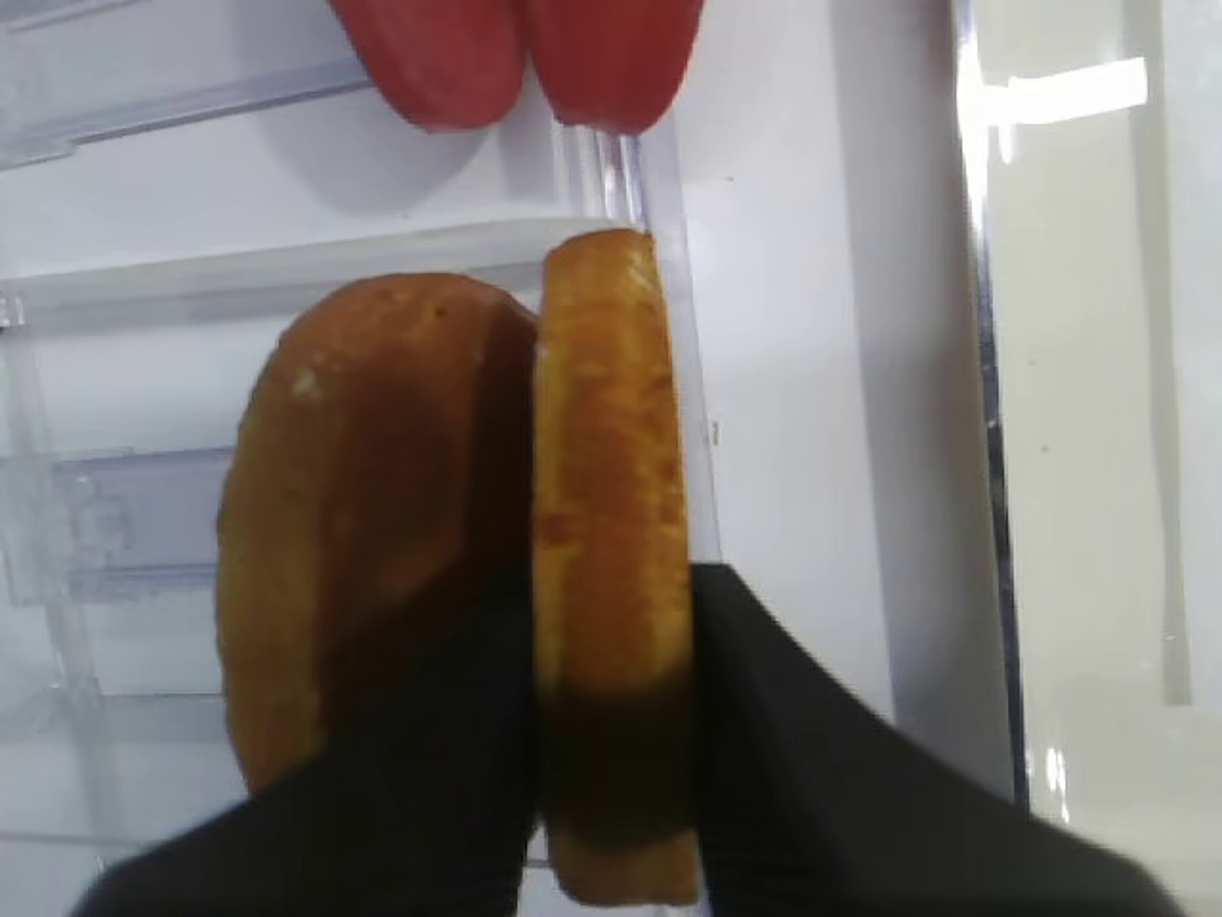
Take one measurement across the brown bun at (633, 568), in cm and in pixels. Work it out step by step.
Physical size ≈ 1.6 cm
Endpoints: (535, 570), (688, 567)
Apparent size = √((688 - 535)² + (570 - 567)²) = 153 px
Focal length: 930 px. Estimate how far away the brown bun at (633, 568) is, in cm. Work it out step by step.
Distance = focal length · physical size / apparent size = 930 · 1.6 / 153 = 9.7 cm
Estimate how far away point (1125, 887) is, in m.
0.05
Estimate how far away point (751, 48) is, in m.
0.18
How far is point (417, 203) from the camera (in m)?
0.20
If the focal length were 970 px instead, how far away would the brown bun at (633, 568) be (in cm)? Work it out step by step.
Distance = focal length · physical size / apparent size = 970 · 1.6 / 153 = 10.1 cm
